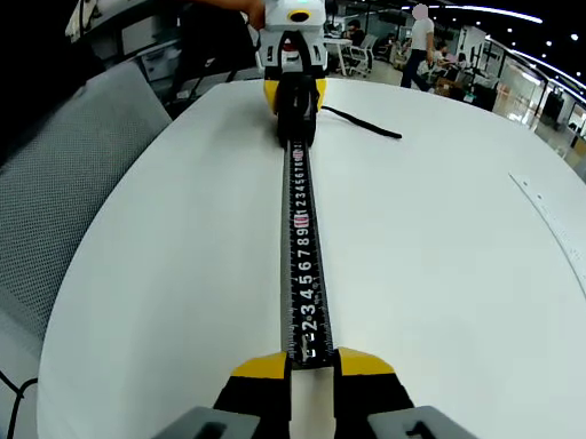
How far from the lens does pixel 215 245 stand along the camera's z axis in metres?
0.181

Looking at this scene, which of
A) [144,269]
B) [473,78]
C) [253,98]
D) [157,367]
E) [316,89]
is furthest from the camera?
[473,78]

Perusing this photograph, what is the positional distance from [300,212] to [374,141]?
18.5 cm

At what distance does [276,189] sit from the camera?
22.7cm

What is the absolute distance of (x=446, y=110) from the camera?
1.513 ft

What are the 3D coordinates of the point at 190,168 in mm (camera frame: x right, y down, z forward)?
(-120, -60, 262)

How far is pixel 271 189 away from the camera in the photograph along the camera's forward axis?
8.97 inches

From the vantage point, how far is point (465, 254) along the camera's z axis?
0.168m

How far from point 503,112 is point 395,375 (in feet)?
18.250

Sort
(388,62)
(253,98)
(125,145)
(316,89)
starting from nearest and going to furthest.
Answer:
1. (316,89)
2. (125,145)
3. (253,98)
4. (388,62)

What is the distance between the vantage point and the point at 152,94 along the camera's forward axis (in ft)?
1.162

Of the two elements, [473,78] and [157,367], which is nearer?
[157,367]

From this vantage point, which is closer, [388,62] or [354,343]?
[354,343]

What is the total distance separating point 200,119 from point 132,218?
24.2 centimetres

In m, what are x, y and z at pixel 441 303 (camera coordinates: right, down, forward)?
(0.103, 0.058, 0.139)

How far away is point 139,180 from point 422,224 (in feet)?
1.041

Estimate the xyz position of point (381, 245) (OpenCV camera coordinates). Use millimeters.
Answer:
(68, 20, 178)

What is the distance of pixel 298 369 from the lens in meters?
0.113

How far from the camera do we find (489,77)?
9.624 ft

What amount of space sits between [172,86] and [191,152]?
1.045 meters

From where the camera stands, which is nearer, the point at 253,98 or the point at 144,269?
the point at 144,269

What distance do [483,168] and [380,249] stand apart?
0.256 meters

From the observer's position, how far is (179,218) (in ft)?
0.668
